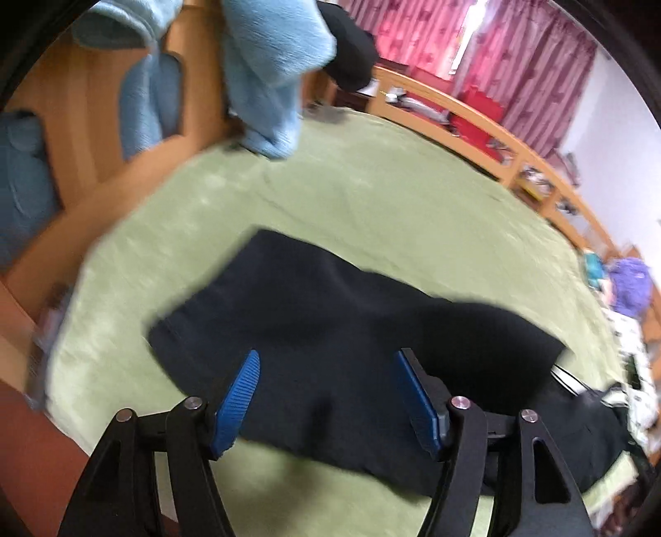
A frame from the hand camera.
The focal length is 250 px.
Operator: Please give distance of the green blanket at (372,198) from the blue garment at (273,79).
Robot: 287 mm
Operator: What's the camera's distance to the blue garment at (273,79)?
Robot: 306 mm
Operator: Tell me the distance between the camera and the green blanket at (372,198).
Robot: 453 mm
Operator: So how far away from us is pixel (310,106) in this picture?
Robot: 777 mm
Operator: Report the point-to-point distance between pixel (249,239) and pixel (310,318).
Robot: 125 mm
